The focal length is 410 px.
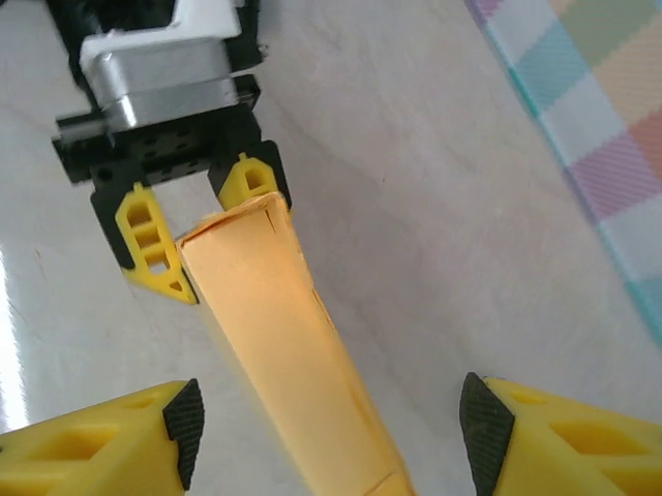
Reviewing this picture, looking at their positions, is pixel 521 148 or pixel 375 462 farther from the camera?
pixel 521 148

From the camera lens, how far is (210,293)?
0.167m

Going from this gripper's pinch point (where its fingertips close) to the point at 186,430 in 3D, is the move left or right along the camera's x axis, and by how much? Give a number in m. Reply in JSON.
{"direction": "left", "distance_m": 0.031}

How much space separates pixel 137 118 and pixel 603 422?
14.3 centimetres

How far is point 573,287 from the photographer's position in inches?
19.34

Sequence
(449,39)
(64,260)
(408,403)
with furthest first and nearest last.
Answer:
(449,39) → (408,403) → (64,260)

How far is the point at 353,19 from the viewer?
546 mm

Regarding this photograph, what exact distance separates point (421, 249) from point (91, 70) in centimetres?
37.6

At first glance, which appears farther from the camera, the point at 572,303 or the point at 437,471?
the point at 572,303

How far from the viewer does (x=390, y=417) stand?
0.386 meters

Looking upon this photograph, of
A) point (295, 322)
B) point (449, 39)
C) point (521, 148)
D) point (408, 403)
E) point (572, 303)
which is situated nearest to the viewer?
point (295, 322)

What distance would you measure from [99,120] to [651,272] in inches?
24.00

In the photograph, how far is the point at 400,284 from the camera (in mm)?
434

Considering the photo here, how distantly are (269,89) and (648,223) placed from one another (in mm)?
487

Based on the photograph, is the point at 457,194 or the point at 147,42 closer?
the point at 147,42

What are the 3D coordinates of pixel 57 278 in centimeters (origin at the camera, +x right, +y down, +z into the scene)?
(-23.6, 2.5, 35.3)

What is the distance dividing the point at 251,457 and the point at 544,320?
350mm

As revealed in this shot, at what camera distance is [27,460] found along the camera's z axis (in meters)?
0.061

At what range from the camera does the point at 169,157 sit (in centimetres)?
21.6

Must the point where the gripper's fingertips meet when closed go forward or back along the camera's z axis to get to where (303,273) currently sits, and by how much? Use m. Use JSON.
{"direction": "forward", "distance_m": 0.083}

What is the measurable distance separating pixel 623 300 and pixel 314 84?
46.8 centimetres

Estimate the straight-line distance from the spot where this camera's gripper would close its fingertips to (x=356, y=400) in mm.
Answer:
101

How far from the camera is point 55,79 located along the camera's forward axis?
1.354ft

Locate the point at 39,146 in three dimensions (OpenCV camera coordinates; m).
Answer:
(-0.275, -0.099, 0.387)

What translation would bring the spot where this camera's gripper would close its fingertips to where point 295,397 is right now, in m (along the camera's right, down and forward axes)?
(-0.015, 0.030, 0.086)

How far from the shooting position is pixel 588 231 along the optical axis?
0.527 metres

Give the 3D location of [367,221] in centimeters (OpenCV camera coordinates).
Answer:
(4.6, -3.1, 44.9)
